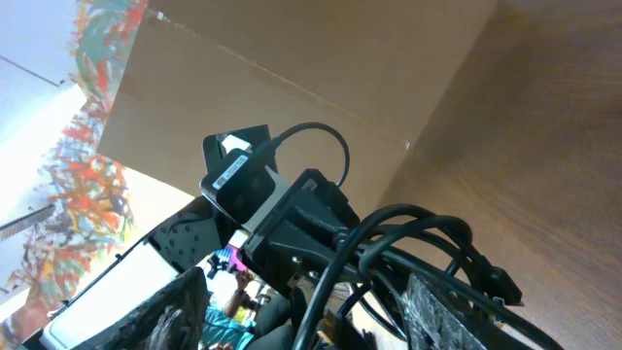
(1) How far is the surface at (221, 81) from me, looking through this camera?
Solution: Roughly 81.4 centimeters
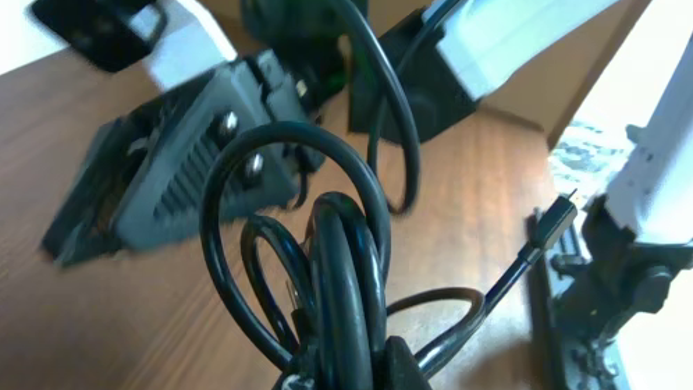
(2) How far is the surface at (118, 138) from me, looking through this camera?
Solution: Roughly 22.9 centimeters
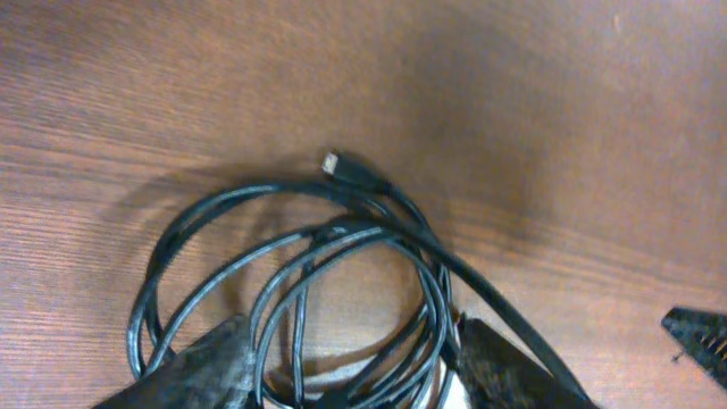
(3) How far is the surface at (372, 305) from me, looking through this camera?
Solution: Roughly 23.4 centimeters
